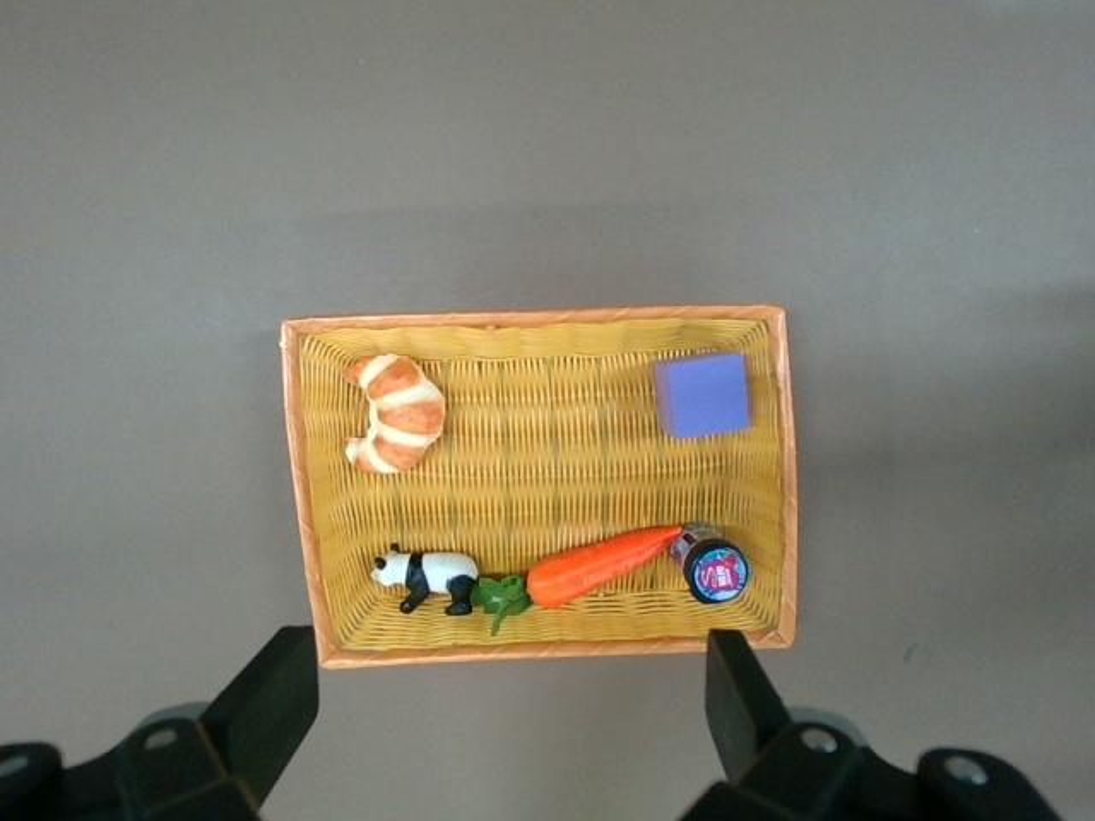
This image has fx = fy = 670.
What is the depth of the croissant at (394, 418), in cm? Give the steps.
True span ~ 9.5 cm
Endpoints: (393, 354), (396, 470)
Span in pixels = sqrt((396 - 393)**2 + (470 - 354)**2) = 116 px
Depth = focal length * true span / span in pixels = 670 * 9.5 / 116 = 54.9 cm
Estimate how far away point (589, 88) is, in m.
0.559
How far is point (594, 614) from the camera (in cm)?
57.4
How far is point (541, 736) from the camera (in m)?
0.620
